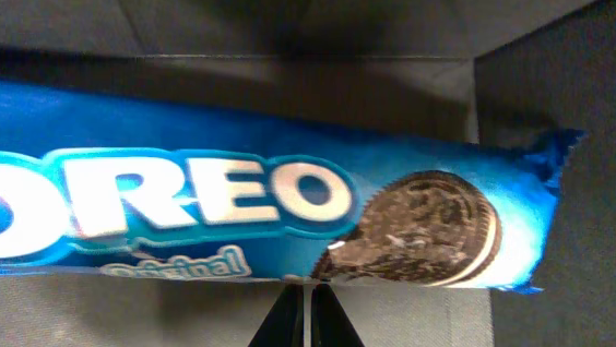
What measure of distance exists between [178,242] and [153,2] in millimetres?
54

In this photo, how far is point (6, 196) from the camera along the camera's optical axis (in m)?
0.068

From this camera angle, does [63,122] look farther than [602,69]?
No

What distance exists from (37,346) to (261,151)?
8.9cm

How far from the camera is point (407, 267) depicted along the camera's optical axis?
0.086m

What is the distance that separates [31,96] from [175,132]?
29 millimetres

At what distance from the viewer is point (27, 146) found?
2.70 inches

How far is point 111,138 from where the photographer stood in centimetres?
7.2

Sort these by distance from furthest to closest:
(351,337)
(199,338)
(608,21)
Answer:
(199,338)
(608,21)
(351,337)

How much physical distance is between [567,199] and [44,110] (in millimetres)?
134

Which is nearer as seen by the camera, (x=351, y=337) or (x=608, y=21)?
(x=351, y=337)

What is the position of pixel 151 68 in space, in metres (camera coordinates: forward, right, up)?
(0.108, -0.048, 0.032)

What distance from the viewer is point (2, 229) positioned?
69mm

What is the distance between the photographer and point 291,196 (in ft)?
0.255

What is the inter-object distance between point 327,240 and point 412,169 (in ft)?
0.085

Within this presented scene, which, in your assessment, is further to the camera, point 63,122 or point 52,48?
point 52,48

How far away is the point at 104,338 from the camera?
4.09 inches

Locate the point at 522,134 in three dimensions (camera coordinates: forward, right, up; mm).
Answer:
(117, 71, 13)

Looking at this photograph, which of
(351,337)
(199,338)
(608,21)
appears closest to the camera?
(351,337)

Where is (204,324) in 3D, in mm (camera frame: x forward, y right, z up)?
(112, -33, -48)

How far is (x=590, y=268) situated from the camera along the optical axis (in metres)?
0.099

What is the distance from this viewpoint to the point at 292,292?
8.4cm

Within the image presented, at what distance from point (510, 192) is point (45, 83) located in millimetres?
131
